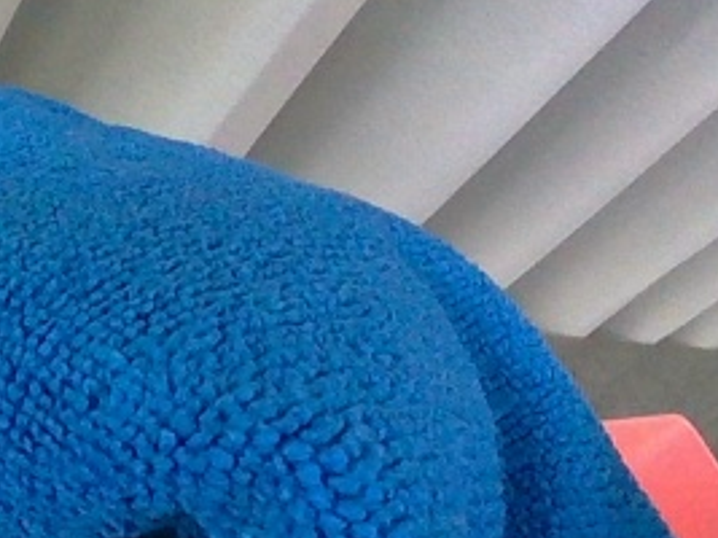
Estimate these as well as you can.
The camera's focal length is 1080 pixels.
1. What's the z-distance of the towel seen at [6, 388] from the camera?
About 9.5 cm.
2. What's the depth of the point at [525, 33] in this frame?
About 60.3 cm.
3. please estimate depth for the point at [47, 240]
About 10.5 cm.
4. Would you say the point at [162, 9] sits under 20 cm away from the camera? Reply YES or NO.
NO.
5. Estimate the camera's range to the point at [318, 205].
About 11.6 cm.
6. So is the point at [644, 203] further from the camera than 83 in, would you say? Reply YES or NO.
NO.
